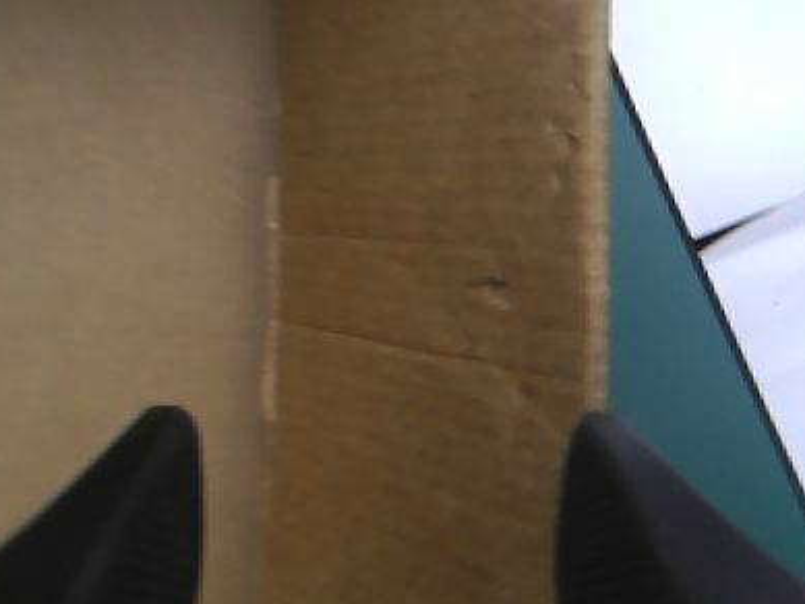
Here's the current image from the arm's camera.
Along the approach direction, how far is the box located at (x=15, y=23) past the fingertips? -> 18cm
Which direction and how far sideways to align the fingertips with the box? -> 10cm left
